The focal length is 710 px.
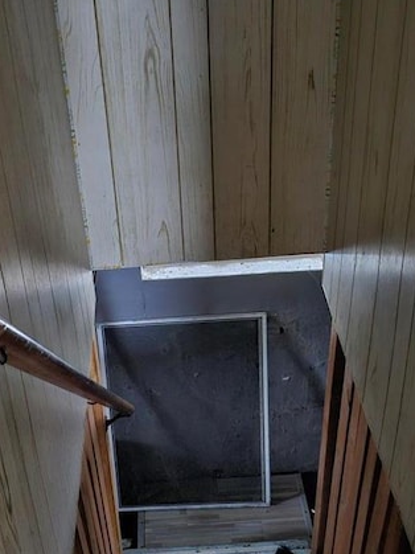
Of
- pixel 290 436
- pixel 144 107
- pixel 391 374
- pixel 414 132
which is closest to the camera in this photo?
pixel 414 132

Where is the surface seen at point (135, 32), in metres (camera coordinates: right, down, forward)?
(-0.23, -0.77, 2.26)

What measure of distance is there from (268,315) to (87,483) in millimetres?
1797

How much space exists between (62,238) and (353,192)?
93cm

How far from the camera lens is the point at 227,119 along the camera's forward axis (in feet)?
8.08

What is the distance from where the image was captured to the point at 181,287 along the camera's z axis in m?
4.12

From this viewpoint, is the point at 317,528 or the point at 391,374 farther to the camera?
the point at 317,528

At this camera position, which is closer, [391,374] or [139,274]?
[391,374]

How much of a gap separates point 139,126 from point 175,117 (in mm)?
127

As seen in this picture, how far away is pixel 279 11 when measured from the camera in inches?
88.0

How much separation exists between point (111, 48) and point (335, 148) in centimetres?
83

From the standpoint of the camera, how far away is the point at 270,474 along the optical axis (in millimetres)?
4797

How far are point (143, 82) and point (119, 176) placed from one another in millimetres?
372

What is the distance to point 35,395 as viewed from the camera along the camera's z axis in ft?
5.33

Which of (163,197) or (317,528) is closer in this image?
(163,197)

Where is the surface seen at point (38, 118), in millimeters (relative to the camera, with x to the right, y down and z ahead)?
(-446, -417, 1857)

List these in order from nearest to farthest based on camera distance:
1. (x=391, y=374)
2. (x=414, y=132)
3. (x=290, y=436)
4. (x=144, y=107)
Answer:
(x=414, y=132)
(x=391, y=374)
(x=144, y=107)
(x=290, y=436)

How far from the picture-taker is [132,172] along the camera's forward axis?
2.57 metres

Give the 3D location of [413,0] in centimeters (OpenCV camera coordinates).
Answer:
(42, -57, 152)

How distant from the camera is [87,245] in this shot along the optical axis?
8.96ft

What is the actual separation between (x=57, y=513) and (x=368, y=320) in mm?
1116

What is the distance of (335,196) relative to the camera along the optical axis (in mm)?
2578

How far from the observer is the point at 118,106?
2412 mm
